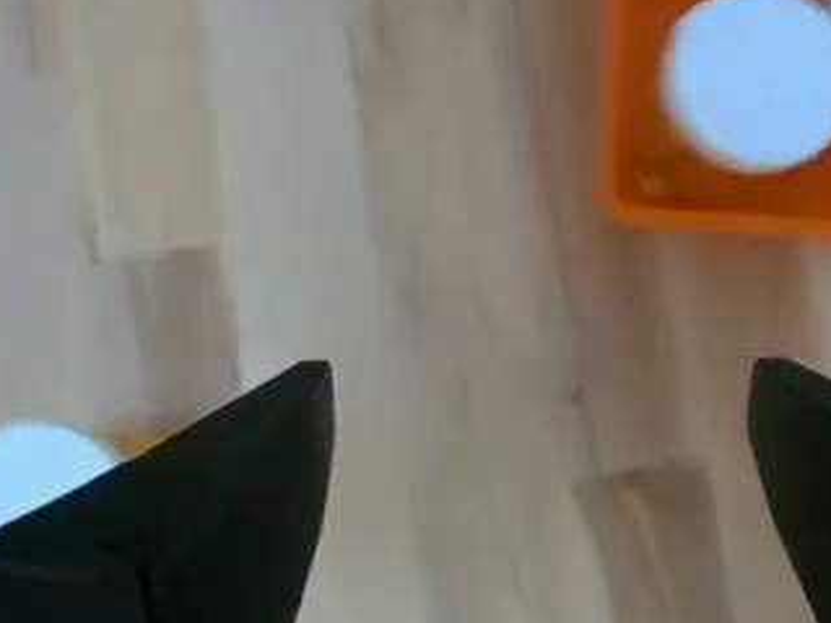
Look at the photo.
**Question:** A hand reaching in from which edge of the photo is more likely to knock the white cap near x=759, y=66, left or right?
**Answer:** right

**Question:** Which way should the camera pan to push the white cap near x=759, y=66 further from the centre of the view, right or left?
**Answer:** left

